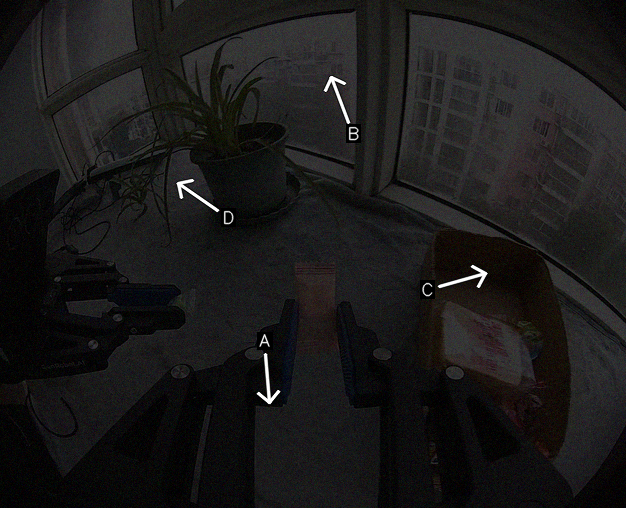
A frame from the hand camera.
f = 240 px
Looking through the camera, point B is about 328 millimetres away.
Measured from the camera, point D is 481 millimetres away.
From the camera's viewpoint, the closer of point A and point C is point A.
